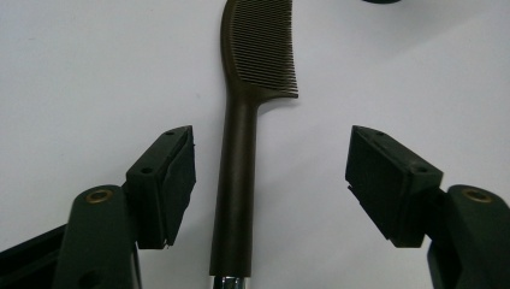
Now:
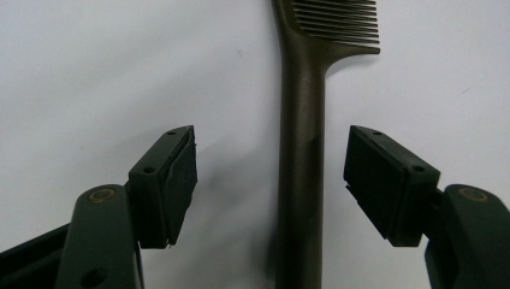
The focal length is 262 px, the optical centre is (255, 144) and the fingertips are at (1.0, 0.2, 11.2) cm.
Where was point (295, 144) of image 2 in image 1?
[232, 158]
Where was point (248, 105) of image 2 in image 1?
[201, 132]
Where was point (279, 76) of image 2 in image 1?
[226, 113]
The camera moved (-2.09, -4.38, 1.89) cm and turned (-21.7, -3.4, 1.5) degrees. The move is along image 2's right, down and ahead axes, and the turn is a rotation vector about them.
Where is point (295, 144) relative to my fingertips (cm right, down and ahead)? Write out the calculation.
In image 1: (232, 158)
Lens distortion: small
Corrected for the turn = (232, 158) rotated by (21.7, 3.4, -1.5) degrees = (246, 56)
Parallax in y = 56 - 144 = -88 px
Pixels from centre = 56 - 144 = -88 px
Depth = (focal length * move down - pixels from centre * move ahead) / parallax = (262 * (-4.38) - (-88) * 1.89) / (-88) = (-1147.56 - (-166.32)) / (-88) = -981.24 / (-88) = 11.2 cm
Right of the camera = (x - centre x) * depth / focal length = (295 - 255) * 11.2 / 262 = 1.7 cm
Down from the camera = (y - centre y) * depth / focal length = (144 - 144) * 11.2 / 262 = 0.0 cm
From the fingertips = (right, down, depth) - fingertips = (1.7, 0.0, 11.2) - (1.0, 0.2, 11.2) = (0.7, -0.2, 0.0) cm
If I closed now, would that point be between the fingertips? yes
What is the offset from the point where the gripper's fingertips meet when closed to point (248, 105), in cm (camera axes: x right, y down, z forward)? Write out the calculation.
In image 1: (201, 132)
Lens distortion: small
Corrected for the turn = (201, 132) rotated by (21.7, 3.4, -1.5) degrees = (211, 28)
Parallax in y = 28 - 105 = -77 px
Pixels from centre = 28 - 144 = -116 px
Depth = (focal length * move down - pixels from centre * move ahead) / parallax = (262 * (-4.38) - (-116) * 1.89) / (-77) = (-1147.56 - (-219.24)) / (-77) = -928.32 / (-77) = 12.1 cm
Right of the camera = (x - centre x) * depth / focal length = (248 - 255) * 12.1 / 262 = -0.3 cm
Down from the camera = (y - centre y) * depth / focal length = (105 - 144) * 12.1 / 262 = -1.8 cm
From the fingertips = (right, down, depth) - fingertips = (-0.3, -1.8, 12.1) - (1.0, 0.2, 11.2) = (-1.3, -2.0, 0.9) cm
If I closed now, would that point be between the fingertips? no
